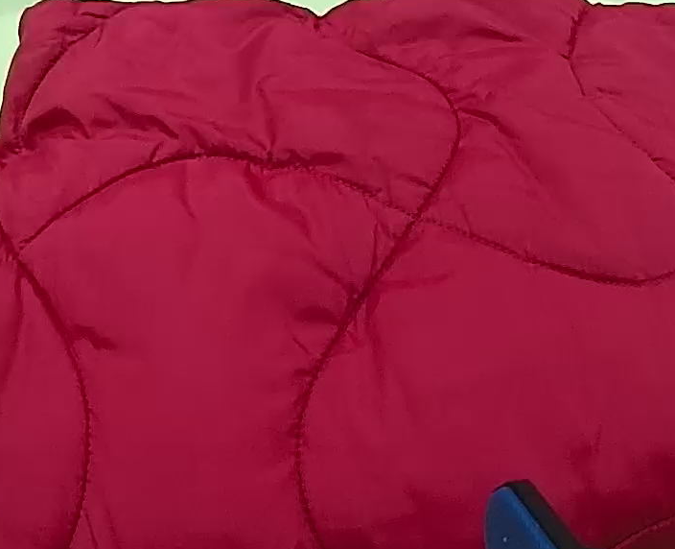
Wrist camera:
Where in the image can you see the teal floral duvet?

no teal floral duvet in this image

Camera-to-point 436,484 range?

143 millimeters

Locate a red quilted padded garment and estimate the distance from the camera (mm).

359,302, 175 millimeters

